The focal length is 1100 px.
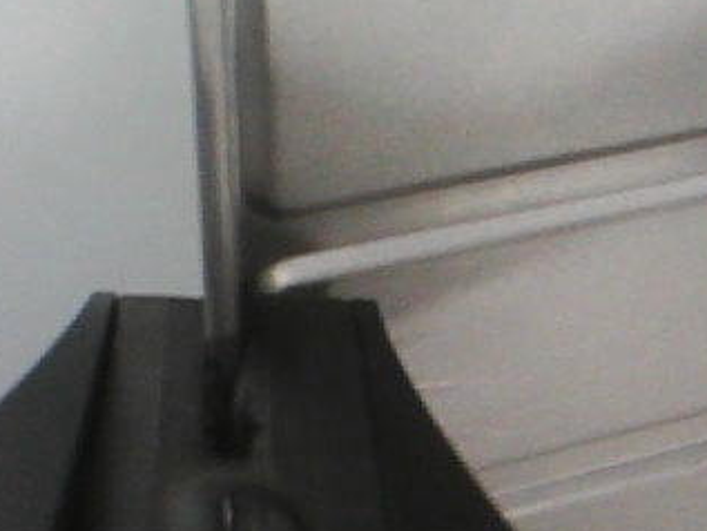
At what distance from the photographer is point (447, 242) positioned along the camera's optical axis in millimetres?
144

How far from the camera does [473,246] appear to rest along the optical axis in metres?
0.150

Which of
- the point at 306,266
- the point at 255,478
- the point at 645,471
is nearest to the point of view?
the point at 255,478

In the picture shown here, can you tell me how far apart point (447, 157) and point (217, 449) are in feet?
0.199

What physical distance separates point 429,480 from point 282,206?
0.172 feet

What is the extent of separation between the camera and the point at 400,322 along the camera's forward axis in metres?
0.162

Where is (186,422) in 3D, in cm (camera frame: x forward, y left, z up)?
(10.5, 1.6, -1.5)

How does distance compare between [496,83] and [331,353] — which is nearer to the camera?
[331,353]

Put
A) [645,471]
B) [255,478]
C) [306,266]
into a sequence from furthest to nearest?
[645,471] → [306,266] → [255,478]

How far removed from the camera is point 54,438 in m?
0.091

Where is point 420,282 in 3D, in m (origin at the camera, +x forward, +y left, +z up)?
(0.159, -0.009, -0.002)

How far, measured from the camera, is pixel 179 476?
0.095 metres

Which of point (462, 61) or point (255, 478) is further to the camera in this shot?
point (462, 61)

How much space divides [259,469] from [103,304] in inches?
1.46

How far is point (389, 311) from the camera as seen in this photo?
0.160 m

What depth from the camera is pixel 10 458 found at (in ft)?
0.287

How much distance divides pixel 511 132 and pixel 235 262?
51 mm

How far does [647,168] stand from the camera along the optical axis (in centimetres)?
15.9

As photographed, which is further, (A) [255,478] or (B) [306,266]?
(B) [306,266]

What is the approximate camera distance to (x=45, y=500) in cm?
8.1

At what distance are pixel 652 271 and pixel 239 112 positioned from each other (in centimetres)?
7.2

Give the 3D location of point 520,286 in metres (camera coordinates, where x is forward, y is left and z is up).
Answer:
(0.165, -0.024, -0.003)

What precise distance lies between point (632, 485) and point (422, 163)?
71 millimetres
